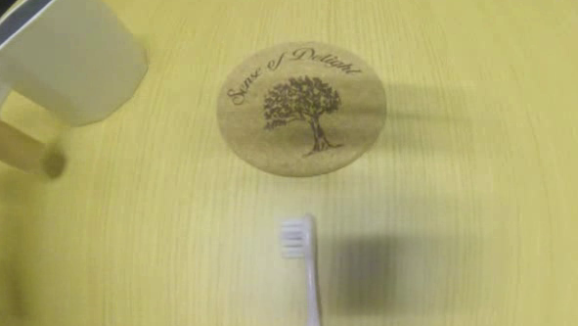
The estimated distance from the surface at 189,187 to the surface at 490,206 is 13.9 cm.
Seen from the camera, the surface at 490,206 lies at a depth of 12.8 cm.
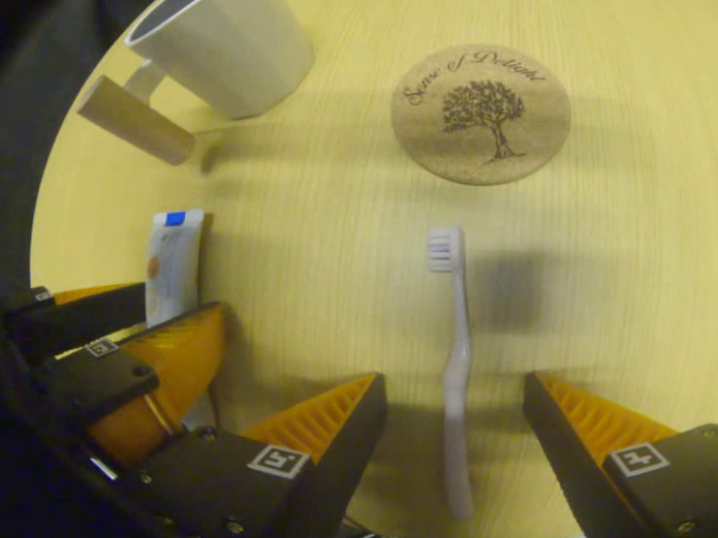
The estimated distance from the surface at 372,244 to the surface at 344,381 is 6.7 cm.
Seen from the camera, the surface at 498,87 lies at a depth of 12.1 cm.
